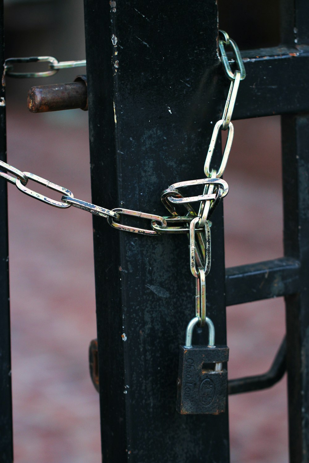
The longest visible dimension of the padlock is seven centimetres.
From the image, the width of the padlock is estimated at three centimetres.
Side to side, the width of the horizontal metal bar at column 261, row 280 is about three centimetres.
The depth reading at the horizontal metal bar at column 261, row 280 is seventy-two centimetres.
